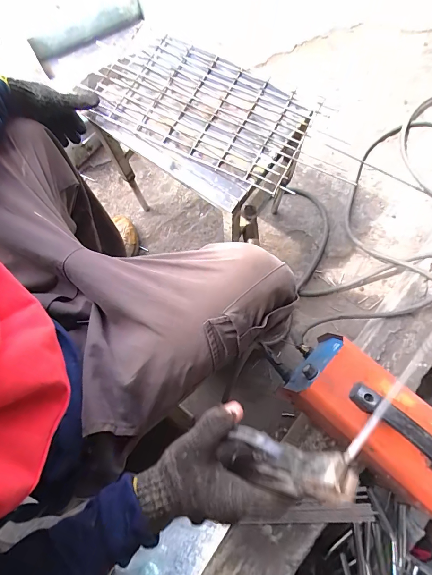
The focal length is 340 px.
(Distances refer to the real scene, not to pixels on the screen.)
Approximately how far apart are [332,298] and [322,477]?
71.9cm

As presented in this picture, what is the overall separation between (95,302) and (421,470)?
56.6cm

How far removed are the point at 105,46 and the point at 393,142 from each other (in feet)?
3.09

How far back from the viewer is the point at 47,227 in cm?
49.2

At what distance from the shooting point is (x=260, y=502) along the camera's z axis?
30.9 cm

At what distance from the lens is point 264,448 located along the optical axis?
291mm

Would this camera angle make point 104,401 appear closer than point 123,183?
Yes

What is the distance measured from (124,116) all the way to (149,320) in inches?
15.80

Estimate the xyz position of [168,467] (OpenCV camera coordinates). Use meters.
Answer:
(-0.048, 0.181, 0.340)

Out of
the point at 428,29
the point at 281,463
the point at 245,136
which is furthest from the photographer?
the point at 428,29

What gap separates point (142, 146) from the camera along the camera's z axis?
603mm

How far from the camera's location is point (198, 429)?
1.082 feet

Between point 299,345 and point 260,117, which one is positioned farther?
point 299,345

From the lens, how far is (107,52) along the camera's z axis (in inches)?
40.65

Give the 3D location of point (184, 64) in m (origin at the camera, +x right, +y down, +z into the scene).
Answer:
(-0.058, -0.409, 0.620)

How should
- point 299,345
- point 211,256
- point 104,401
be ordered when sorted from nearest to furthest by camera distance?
point 104,401 → point 211,256 → point 299,345

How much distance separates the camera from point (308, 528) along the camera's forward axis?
0.69 metres

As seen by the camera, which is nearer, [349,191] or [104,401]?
[104,401]

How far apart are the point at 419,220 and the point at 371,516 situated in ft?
2.65

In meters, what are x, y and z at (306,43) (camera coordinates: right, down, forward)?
(0.300, -0.815, 1.129)

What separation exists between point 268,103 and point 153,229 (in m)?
0.49

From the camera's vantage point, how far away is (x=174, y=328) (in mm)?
423

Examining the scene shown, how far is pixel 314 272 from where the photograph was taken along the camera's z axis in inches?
37.39
